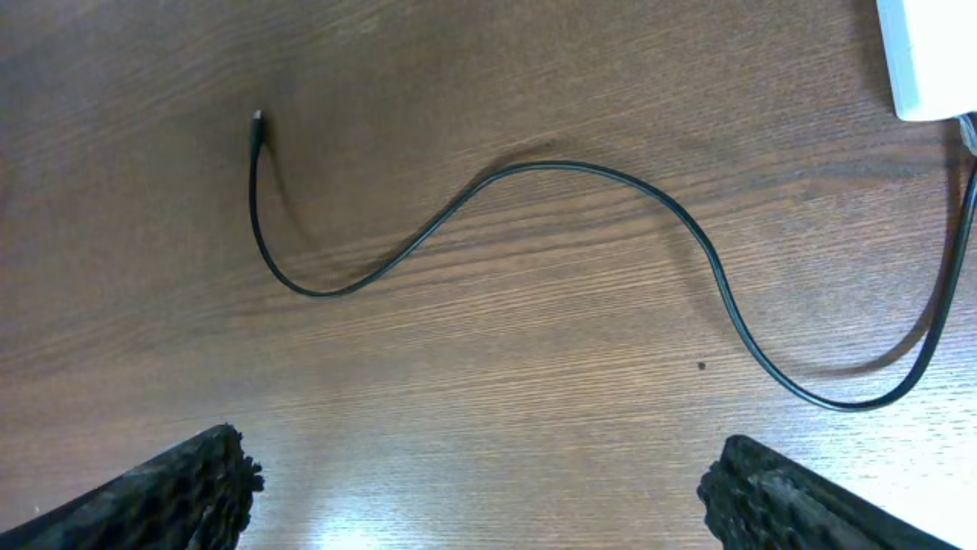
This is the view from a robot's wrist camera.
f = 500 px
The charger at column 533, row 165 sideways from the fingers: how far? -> Right 28 mm.
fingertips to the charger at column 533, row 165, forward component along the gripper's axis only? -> 220 mm.
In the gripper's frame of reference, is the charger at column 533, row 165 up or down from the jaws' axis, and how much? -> Up 8 mm.
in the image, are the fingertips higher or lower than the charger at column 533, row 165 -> Lower.
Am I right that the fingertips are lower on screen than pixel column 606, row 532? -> No.
